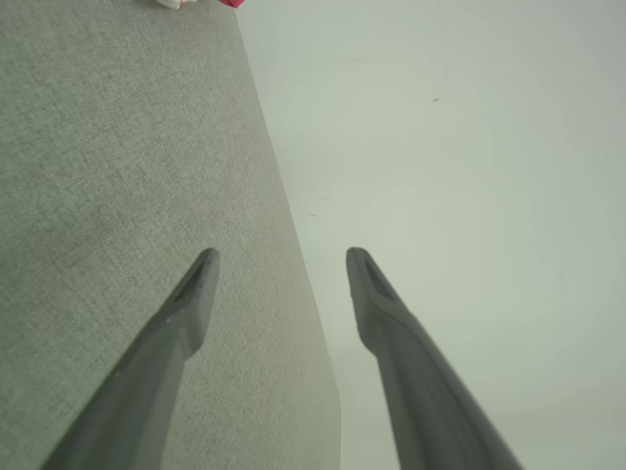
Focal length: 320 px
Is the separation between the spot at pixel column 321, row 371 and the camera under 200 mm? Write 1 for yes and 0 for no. 0
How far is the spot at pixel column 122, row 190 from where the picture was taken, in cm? About 14.5 cm from the camera.
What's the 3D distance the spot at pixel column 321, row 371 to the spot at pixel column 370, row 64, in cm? ~50.6 cm
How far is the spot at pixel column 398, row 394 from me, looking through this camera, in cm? Its depth is about 7.0 cm.
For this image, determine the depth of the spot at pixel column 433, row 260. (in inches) The spot at pixel column 433, row 260 sits about 28.9 in away.
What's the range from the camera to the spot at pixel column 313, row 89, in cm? 55.9 cm from the camera.
